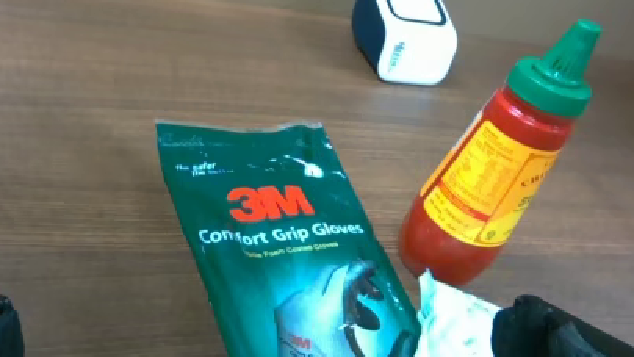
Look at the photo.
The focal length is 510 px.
* **the bottle at <478, 190> left-right offset from the jaws (cm):** 12.3 to the right
* **the packet at <307, 298> left-right offset from the jaws (cm):** 2.4 to the right
* **the bottle at <478, 190> range from camera (cm):** 29.2
* **the packet at <307, 298> along-axis distance ahead of gripper (cm):** 14.4
